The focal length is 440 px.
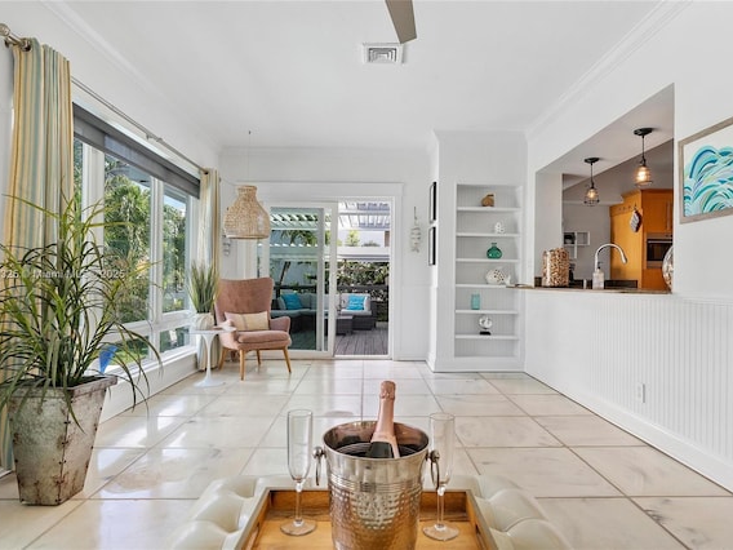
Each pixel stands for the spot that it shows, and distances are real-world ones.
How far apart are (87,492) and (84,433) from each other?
1.00ft

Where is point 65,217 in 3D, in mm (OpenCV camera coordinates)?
(-1399, -267, 2080)

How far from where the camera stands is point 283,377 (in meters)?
4.66

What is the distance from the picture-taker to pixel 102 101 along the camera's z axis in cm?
312

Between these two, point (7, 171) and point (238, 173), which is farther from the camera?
point (238, 173)

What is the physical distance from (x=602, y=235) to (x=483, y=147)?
99.7 inches

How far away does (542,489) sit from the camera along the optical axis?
7.08 ft

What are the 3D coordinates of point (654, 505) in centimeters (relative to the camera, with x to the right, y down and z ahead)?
(132, 106, 201)

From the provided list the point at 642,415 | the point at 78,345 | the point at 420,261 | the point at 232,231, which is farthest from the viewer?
the point at 420,261

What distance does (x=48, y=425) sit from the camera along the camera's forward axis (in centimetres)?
196

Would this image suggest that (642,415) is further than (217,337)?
No

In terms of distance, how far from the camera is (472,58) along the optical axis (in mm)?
3254

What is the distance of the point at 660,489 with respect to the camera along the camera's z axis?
216cm

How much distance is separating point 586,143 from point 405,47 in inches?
71.1

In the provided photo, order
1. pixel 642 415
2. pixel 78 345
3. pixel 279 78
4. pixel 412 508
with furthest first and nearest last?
pixel 279 78 → pixel 642 415 → pixel 78 345 → pixel 412 508

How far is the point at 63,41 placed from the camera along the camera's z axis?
280cm

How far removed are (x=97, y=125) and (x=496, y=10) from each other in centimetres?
278

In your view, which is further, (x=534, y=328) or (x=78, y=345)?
(x=534, y=328)

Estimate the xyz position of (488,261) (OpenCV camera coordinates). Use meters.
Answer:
(1.40, -0.16, 5.07)

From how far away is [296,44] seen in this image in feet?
10.2

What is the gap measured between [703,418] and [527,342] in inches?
104

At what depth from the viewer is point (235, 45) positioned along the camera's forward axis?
314cm

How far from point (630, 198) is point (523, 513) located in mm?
5765
